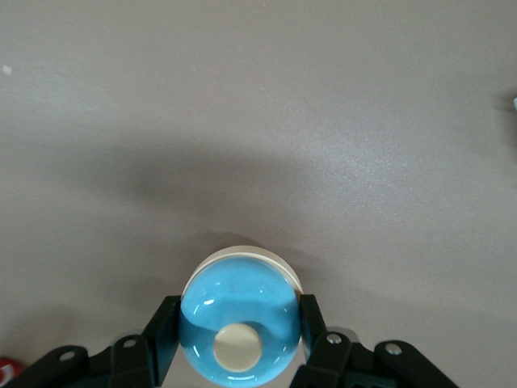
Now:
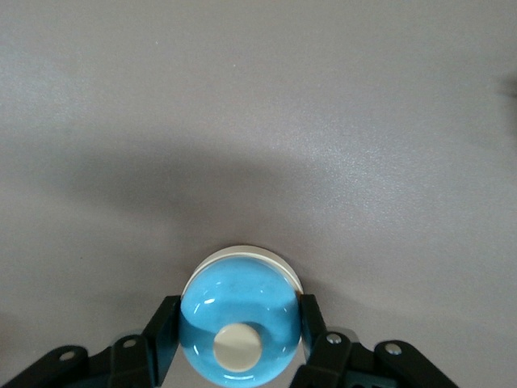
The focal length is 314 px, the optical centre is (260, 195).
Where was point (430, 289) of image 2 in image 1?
[437, 280]
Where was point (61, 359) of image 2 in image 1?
on the gripper
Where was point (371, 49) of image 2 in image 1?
[383, 71]
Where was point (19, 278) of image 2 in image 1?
[79, 276]
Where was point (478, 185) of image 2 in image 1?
[478, 188]
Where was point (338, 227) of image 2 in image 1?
[355, 227]
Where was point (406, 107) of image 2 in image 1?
[414, 121]
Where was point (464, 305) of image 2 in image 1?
[466, 293]
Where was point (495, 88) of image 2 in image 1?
[492, 103]
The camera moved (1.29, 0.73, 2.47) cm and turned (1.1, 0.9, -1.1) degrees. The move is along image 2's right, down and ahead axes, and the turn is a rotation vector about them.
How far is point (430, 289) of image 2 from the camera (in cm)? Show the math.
Same point in image 1: (437, 280)
Lens distortion: small
With the camera's turn undone = (437, 280) rotated by (-1.1, -0.9, 1.1) degrees = (430, 289)
Shift in x = 430 − 430 = 0 px, too small to triangulate
Depth by eye ≈ 16.5 cm
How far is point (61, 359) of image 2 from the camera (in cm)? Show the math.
Same point in image 1: it moves with the camera, so can't triangulate
Depth by eye ≈ 10.1 cm
